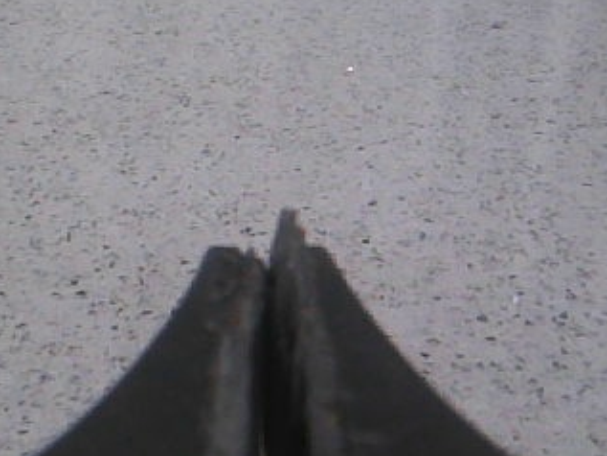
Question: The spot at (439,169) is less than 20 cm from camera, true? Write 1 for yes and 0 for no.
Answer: 0

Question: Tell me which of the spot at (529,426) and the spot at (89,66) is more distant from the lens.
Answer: For the spot at (529,426) versus the spot at (89,66), the deeper object is the spot at (89,66).

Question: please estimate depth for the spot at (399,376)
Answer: The camera is separated from the spot at (399,376) by 9.0 cm.

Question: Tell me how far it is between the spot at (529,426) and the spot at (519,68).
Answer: The Euclidean distance from the spot at (529,426) to the spot at (519,68) measures 19.3 cm.

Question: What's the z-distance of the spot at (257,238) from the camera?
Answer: The spot at (257,238) has a depth from the camera of 25.9 cm.

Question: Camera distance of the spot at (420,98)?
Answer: The z-distance from the camera to the spot at (420,98) is 34.0 cm.

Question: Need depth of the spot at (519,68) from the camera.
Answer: The picture puts the spot at (519,68) at a depth of 36.9 cm.

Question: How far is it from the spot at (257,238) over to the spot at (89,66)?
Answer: In the real scene, the spot at (257,238) and the spot at (89,66) are separated by 12.4 cm, point to point.

